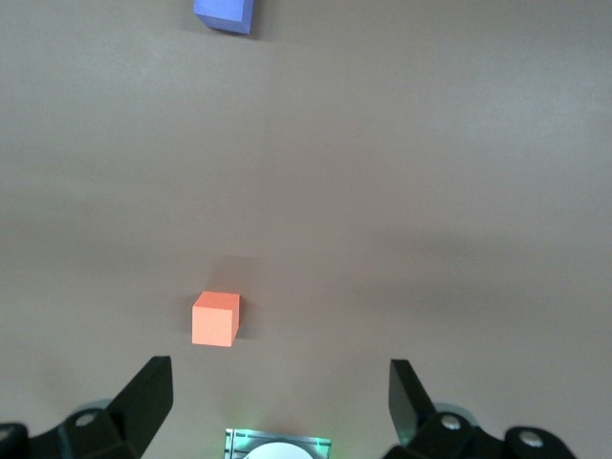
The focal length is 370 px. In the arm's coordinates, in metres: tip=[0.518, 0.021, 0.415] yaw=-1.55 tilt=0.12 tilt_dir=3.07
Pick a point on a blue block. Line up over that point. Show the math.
Blue block: at (226, 14)
Where the gripper would land: (301, 206)
Error right in the image ≈ -0.087 m
Error up in the image ≈ 0.249 m
Image right, in the arm's axes = (cos(yaw), sin(yaw)) = (cos(-1.55), sin(-1.55)) = (0.021, -1.000)
Image up, in the arm's axes = (-sin(yaw), cos(yaw)) = (1.000, 0.021)
Move = error right × image right + error up × image up = -0.087 × (0.021, -1.000) + 0.249 × (1.000, 0.021) = (0.247, 0.092) m
New position = tip + move = (0.518, 0.021) + (0.247, 0.092) = (0.765, 0.113) m
Distance to move = √(0.247² + 0.092²) = 0.264 m
Lined up to begin with (within 0.02 m)? 0.264 ≥ 0.02, so no
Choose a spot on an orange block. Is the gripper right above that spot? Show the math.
Orange block: at (215, 310)
Where the gripper would land: (301, 206)
Error right in the image ≈ -0.130 m
Error up in the image ≈ -0.147 m
Image right, in the arm's axes = (cos(yaw), sin(yaw)) = (cos(-1.55), sin(-1.55)) = (0.021, -1.000)
Image up, in the arm's axes = (-sin(yaw), cos(yaw)) = (1.000, 0.021)
Move = error right × image right + error up × image up = -0.130 × (0.021, -1.000) + (-0.147) × (1.000, 0.021) = (-0.150, 0.127) m
New position = tip + move = (0.518, 0.021) + (-0.150, 0.127) = (0.368, 0.148) m
Distance to move = √((-0.150)² + 0.127²) = 0.197 m
Lined up (within 0.02 m)? 0.197 ≥ 0.02, so no
